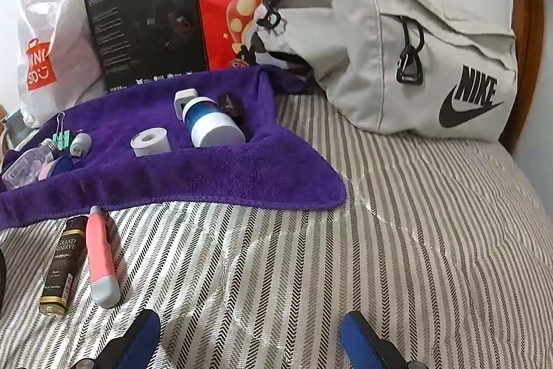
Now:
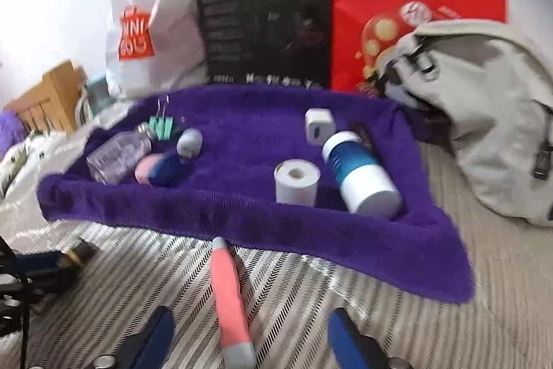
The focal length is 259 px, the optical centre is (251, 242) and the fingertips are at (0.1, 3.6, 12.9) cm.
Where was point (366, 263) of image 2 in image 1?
[214, 191]
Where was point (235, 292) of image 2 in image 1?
[101, 241]
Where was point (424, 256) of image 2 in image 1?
[262, 166]
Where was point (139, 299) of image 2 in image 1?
[40, 272]
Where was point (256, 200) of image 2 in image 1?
[110, 163]
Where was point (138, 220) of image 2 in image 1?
[39, 213]
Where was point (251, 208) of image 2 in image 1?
[107, 171]
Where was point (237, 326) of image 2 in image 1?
[100, 266]
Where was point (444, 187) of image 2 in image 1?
[315, 125]
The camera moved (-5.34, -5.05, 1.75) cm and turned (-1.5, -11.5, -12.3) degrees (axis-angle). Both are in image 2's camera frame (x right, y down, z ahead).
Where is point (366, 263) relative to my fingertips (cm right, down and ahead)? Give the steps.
Match in image 1: (214, 191)
Lens distortion: too large to triangulate
Depth ≈ 14.4 cm
Right of the camera ≈ 6.9 cm
Down from the camera ≈ 1.2 cm
From the fingertips = (right, down, depth) − fingertips = (6.9, 1.2, 14.4) − (0.1, 3.6, 12.9) = (6.8, -2.4, 1.5) cm
Between the fingers? no
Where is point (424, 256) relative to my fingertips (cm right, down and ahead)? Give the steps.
Match in image 1: (262, 166)
Lens distortion: too large to triangulate
Depth ≈ 12.4 cm
Right of the camera ≈ 9.9 cm
Down from the camera ≈ 0.7 cm
From the fingertips = (right, down, depth) − fingertips = (9.9, 0.7, 12.4) − (0.1, 3.6, 12.9) = (9.8, -2.9, -0.5) cm
Between the fingers? no
